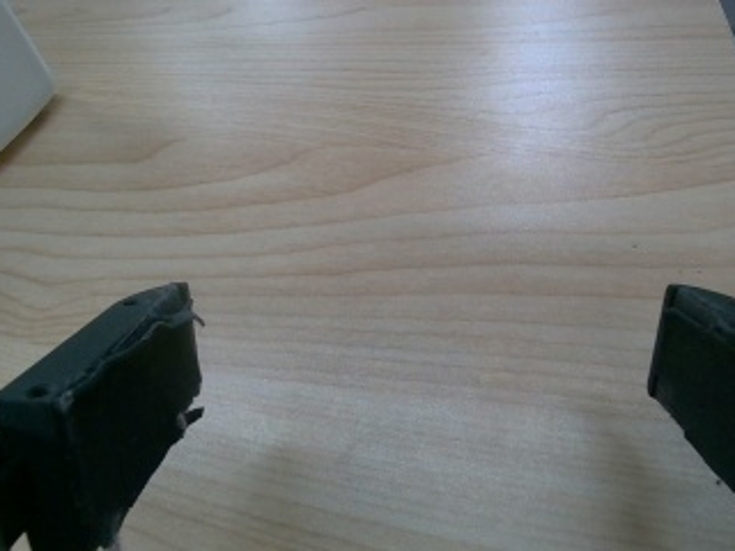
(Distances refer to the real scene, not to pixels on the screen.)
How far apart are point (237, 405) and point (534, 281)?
82 mm

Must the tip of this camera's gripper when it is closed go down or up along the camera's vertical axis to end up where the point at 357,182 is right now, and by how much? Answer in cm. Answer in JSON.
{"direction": "up", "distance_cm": 3.7}

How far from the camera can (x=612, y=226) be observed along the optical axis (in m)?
0.14

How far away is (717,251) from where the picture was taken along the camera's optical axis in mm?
130

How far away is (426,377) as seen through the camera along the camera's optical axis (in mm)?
120

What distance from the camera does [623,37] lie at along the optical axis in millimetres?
195

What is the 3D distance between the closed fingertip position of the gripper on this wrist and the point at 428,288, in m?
0.02

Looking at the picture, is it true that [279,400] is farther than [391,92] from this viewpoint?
No

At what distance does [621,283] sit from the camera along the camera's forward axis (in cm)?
12.9

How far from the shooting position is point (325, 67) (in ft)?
0.68

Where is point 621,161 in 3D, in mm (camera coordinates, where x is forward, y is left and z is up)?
(154, -80, 36)

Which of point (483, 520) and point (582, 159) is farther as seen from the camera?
point (582, 159)

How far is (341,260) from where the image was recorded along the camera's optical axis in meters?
0.14

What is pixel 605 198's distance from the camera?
0.15 metres

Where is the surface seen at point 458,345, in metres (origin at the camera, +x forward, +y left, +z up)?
(0.124, -0.023, -0.017)

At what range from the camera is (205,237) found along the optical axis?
0.16 m

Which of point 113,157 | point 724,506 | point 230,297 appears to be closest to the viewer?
point 724,506

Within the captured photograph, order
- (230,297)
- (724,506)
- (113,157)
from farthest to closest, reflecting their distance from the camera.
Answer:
(113,157) → (230,297) → (724,506)

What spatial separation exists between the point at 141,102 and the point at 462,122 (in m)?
0.13

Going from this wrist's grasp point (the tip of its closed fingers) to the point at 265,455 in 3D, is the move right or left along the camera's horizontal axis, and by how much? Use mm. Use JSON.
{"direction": "left", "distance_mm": 35}

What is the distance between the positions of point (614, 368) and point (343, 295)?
0.230 ft

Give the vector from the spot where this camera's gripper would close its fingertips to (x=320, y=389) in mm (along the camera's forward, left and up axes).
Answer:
(10, 24, -21)

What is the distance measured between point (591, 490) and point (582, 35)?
17.7 cm

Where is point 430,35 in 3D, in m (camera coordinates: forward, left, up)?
(0.211, -0.027, 0.102)

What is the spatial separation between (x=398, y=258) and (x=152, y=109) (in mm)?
130

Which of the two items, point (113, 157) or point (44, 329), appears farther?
point (113, 157)

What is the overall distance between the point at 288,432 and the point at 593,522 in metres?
0.07
